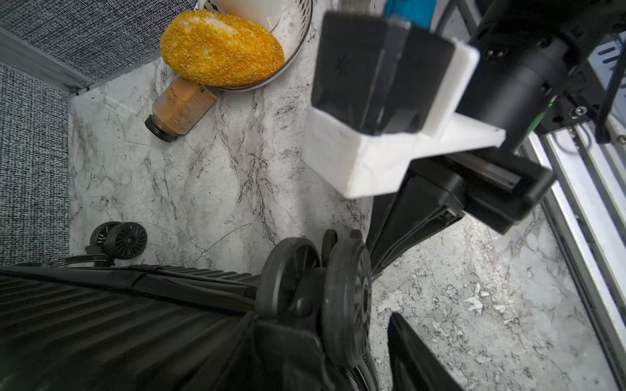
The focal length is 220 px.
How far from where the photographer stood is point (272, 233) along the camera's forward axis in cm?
28.9

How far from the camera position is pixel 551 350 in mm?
220

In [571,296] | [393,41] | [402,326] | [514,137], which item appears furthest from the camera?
[571,296]

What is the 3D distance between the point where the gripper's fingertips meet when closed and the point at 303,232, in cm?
18.9

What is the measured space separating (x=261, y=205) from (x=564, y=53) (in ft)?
0.930

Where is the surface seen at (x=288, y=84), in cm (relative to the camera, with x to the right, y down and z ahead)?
(-4.4, -15.6, 31.5)

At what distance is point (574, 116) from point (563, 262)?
14.7cm

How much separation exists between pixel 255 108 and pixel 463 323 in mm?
364

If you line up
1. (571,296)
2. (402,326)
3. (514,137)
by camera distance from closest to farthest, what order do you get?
(402,326)
(514,137)
(571,296)

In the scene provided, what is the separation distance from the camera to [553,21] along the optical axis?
97 mm

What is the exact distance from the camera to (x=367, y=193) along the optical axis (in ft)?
0.229

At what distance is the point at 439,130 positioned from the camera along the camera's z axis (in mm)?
73

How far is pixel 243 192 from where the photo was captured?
305mm

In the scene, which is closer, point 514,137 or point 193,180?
point 514,137

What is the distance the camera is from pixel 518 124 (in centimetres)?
11.0

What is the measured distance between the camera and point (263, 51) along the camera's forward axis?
28.2cm

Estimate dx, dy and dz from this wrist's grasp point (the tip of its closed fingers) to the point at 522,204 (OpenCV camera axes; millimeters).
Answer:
(91, -49, 2)

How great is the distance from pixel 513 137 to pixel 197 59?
0.324 metres

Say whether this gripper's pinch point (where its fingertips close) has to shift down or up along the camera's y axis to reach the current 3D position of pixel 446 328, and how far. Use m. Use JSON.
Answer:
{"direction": "down", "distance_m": 0.082}

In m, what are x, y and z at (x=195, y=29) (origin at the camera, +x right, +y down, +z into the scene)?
(-0.145, -0.187, 0.255)

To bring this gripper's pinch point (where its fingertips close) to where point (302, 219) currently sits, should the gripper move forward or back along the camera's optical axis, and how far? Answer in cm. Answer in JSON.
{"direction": "forward", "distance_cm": 18.9}

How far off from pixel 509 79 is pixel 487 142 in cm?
3.5

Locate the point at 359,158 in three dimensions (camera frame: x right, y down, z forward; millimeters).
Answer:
(12, -11, 64)

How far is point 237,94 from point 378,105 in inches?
12.96

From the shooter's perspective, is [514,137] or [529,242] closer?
[514,137]

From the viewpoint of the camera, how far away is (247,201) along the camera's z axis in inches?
11.87
